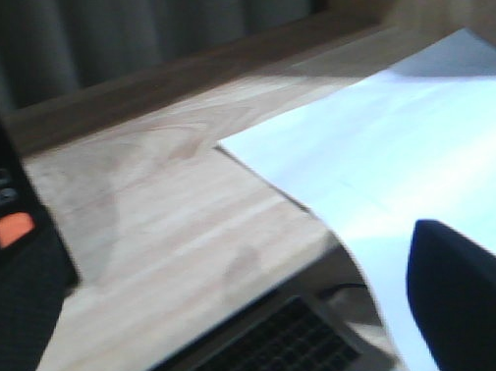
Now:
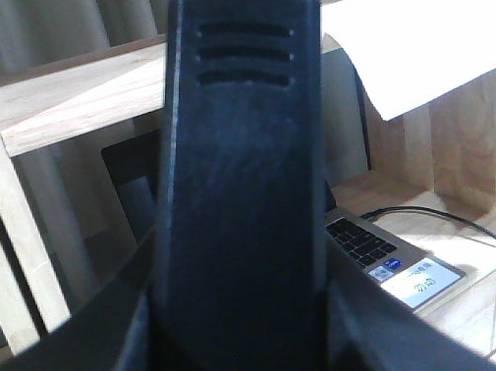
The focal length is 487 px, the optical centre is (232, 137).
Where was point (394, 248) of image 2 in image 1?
[356, 356]
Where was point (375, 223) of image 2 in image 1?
[331, 302]
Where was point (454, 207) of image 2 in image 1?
hidden
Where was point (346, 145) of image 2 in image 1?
hidden
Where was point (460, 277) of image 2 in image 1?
out of view
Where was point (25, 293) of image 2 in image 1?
out of view
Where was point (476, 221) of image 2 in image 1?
hidden
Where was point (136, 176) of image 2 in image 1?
hidden
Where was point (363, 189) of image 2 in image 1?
hidden
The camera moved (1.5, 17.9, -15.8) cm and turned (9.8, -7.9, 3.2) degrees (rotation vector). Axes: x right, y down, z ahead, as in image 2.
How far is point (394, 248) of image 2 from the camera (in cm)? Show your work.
Match in image 1: (356, 356)
Lens distortion: small
Corrected for the turn = (356, 356) rotated by (-9.8, 7.9, -3.2) degrees = (465, 470)
Parallax in y = 470 - 248 = 222 px
Pixels from centre = 470 - 137 = 333 px
Depth = (focal length · move down - pixels from centre · move ahead) / parallax = (487 · 17.9 - 333 · (-15.8)) / 222 = (8717.3 - (-5261.4)) / 222 = 13978.7 / 222 = 63.0 cm
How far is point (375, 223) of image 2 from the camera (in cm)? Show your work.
Match in image 1: (331, 302)
Lens distortion: small
Corrected for the turn = (331, 302) rotated by (-9.8, 7.9, -3.2) degrees = (427, 403)
Parallax in y = 403 - 223 = 180 px
Pixels from centre = 403 - 137 = 266 px
Depth = (focal length · move down - pixels from centre · move ahead) / parallax = (487 · 17.9 - 266 · (-15.8)) / 180 = (8717.3 - (-4202.8)) / 180 = 12920.1 / 180 = 71.8 cm
